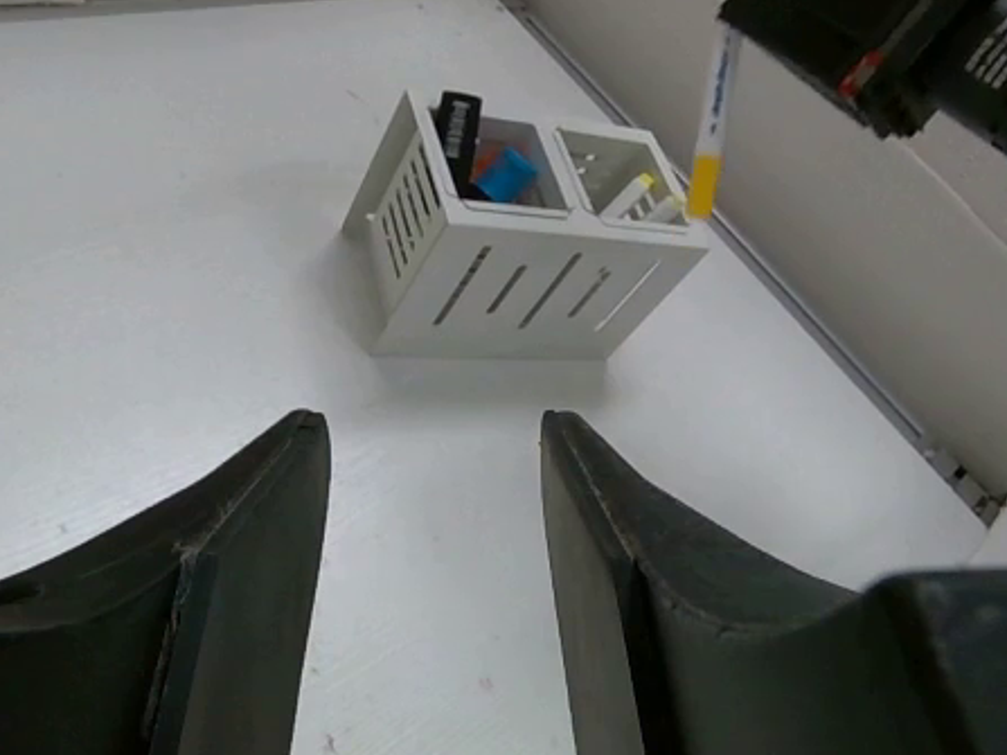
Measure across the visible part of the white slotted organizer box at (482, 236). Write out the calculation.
Physical size ≈ 23.2 cm
Opposite edges: (346, 214), (689, 271)
Size in the image = √((689 - 346)² + (271 - 214)²) = 348 px
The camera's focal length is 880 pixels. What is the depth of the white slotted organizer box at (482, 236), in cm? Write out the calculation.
Depth = focal length · physical size / size in the image = 880 · 23.2 / 348 = 58.7 cm
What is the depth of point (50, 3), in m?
0.636
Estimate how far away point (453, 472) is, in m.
0.536
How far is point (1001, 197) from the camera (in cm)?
70.3
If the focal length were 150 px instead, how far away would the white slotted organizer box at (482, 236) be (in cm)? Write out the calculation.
Depth = focal length · physical size / size in the image = 150 · 23.2 / 348 = 10.0 cm
